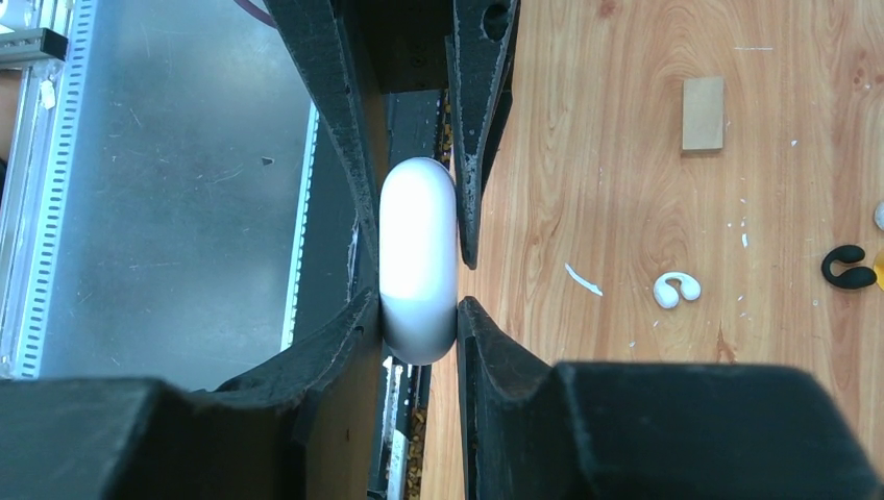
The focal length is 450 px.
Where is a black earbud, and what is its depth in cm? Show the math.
Pixel: (849, 254)
Edges: (835, 248), (857, 288)
Apparent size = sqrt((857 - 835)^2 + (288 - 248)^2) = 46 px
True size ≈ 2.6 cm
Depth = focal length * true size / apparent size = 450 * 2.6 / 46 = 25.4 cm
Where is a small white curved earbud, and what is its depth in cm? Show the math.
Pixel: (664, 291)
Edges: (653, 295), (697, 280)
Apparent size = sqrt((697 - 653)^2 + (295 - 280)^2) = 46 px
True size ≈ 3.0 cm
Depth = focal length * true size / apparent size = 450 * 3.0 / 46 = 29.3 cm
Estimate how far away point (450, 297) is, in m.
0.131
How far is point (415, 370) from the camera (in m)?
0.364
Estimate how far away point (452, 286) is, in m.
0.132
